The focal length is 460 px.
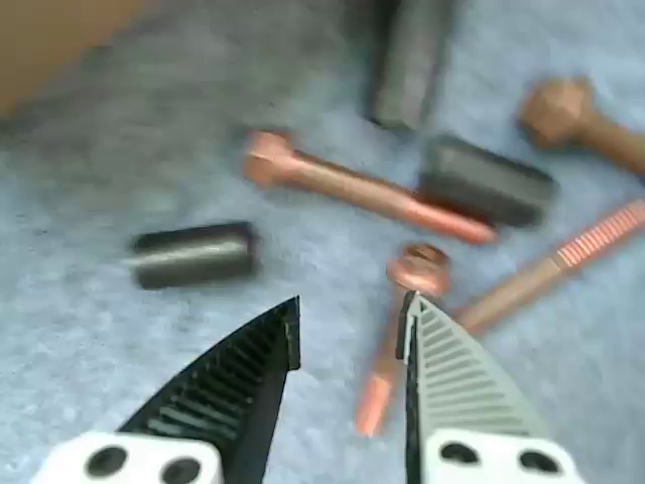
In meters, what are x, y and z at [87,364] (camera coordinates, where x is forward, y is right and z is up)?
(0.156, -0.078, -0.043)

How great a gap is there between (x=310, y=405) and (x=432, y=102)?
11.0 centimetres

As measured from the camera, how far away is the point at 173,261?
0.130 meters

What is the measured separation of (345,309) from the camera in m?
0.144

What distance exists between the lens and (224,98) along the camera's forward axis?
0.389ft

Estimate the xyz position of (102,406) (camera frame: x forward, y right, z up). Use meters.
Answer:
(0.164, -0.076, -0.061)

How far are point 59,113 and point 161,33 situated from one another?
0.035m

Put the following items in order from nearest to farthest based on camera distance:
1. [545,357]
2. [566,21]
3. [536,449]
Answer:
[536,449] < [566,21] < [545,357]

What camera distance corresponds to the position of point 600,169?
0.422ft

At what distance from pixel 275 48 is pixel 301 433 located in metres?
0.131

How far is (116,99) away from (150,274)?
48mm

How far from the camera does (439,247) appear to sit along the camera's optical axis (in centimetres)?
13.8

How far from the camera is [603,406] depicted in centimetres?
16.4

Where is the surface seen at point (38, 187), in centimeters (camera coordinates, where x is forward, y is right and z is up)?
(13.0, -7.8, 1.4)

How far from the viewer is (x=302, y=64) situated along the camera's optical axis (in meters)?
0.115

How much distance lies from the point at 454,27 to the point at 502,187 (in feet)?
0.139

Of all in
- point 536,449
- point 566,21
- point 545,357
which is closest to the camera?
point 536,449

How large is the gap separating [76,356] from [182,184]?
75 mm

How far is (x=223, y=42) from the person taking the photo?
0.114 m

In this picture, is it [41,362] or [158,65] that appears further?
[41,362]

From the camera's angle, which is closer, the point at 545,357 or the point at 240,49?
the point at 240,49

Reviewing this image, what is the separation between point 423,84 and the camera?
0.118 m

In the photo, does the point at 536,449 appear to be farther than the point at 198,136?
No
